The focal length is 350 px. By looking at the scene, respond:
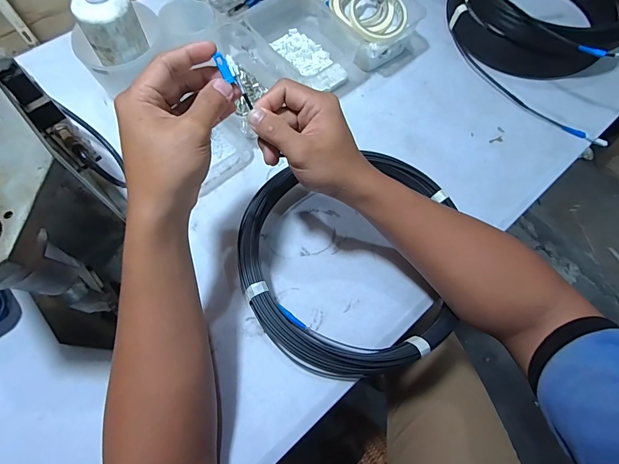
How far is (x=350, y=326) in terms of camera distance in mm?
408

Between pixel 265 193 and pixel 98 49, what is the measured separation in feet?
1.01

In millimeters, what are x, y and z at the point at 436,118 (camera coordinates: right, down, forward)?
(199, -178, 545)

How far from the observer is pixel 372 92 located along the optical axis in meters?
0.57

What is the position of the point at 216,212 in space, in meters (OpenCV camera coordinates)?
(-0.130, -0.028, 0.485)

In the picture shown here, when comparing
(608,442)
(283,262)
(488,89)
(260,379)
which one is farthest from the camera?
(488,89)

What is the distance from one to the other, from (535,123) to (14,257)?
648mm

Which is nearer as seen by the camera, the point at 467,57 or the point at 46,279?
the point at 46,279

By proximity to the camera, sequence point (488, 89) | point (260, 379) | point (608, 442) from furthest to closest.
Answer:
point (488, 89), point (260, 379), point (608, 442)

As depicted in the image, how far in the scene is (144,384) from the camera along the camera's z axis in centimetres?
27.1

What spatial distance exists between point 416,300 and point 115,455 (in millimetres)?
333

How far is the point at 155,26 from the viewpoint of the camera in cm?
50.6

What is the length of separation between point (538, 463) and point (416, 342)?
0.30 metres

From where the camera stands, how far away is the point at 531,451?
48.7 cm

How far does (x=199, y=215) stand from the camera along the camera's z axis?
48.2cm

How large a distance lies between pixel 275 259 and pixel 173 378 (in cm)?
20.0

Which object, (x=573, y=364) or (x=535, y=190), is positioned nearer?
(x=573, y=364)

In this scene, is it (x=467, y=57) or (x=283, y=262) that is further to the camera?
(x=467, y=57)

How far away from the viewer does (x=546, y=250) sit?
120.2 centimetres

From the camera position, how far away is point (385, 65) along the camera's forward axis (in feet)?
1.94

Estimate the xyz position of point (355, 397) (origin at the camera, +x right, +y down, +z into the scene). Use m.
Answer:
(0.139, 0.497, 1.041)

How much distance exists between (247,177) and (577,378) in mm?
434

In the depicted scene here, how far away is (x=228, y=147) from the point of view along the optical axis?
1.722ft
